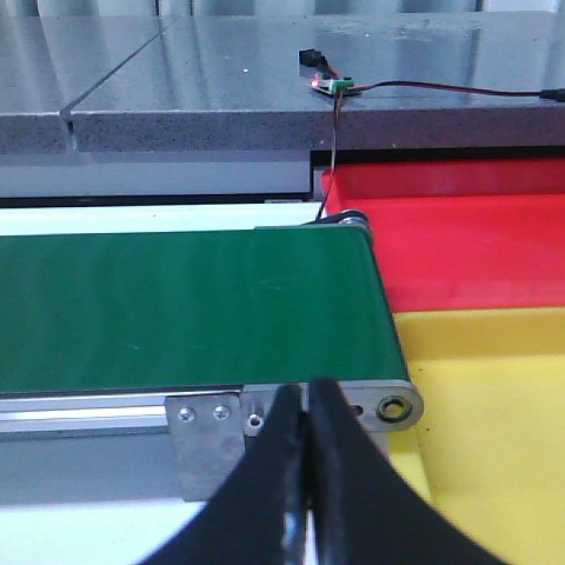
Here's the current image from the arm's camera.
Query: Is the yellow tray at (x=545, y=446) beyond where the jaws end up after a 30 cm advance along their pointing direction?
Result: No.
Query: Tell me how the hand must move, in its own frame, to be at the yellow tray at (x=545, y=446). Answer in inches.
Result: Right: 4.9 in, down: 5.0 in, forward: 6.4 in.
